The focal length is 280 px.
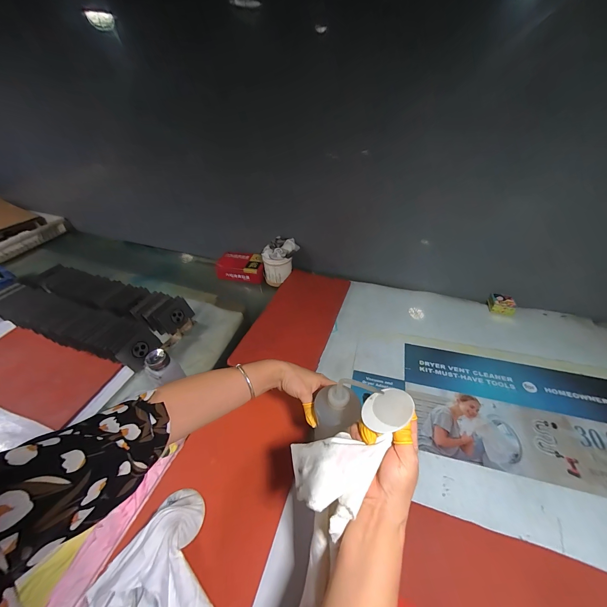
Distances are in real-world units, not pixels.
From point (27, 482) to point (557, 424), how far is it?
779mm

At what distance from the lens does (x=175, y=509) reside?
41.4 centimetres

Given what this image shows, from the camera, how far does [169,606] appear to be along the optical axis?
341 mm

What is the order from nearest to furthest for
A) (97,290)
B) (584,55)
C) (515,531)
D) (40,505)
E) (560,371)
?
(40,505), (515,531), (584,55), (560,371), (97,290)

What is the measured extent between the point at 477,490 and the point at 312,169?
958 millimetres

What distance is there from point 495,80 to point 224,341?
0.841 m

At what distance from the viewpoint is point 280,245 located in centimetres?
91.7

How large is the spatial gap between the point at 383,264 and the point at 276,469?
0.661 metres

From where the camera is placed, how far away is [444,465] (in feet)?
1.578

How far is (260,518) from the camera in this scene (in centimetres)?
42.9

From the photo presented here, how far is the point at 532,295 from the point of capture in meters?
0.753

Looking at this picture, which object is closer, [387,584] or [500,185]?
[387,584]

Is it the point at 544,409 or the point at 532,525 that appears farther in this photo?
the point at 544,409

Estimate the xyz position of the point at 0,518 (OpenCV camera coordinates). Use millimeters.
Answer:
(-225, 160, 205)

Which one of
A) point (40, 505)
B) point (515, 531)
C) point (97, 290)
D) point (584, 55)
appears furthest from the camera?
point (97, 290)

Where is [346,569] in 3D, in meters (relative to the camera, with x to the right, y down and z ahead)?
(0.040, 0.247, 0.256)

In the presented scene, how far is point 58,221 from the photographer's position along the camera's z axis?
50.59 inches

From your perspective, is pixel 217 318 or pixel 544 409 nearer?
pixel 544 409

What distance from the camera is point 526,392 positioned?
0.582 m

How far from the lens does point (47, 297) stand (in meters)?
0.759

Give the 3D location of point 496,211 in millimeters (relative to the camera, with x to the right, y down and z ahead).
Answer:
(504, -240, 720)

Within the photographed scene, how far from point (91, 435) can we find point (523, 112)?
924mm

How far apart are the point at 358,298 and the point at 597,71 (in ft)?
2.119
